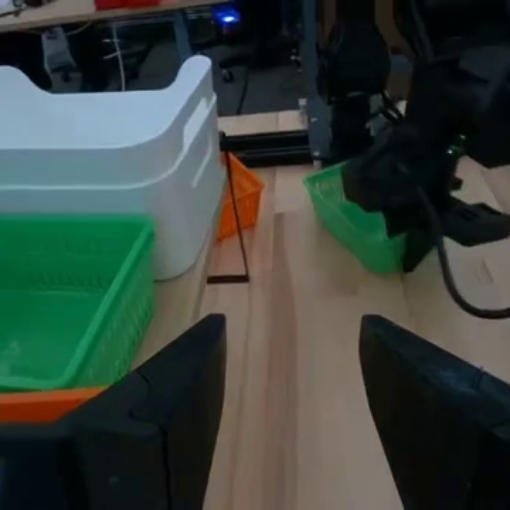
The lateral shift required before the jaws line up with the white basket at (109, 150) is 9 cm left.
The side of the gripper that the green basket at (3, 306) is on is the left.
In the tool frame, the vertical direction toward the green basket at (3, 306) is down.
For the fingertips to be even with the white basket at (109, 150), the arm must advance 16 cm.
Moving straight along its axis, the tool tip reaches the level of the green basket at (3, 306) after 18 cm.
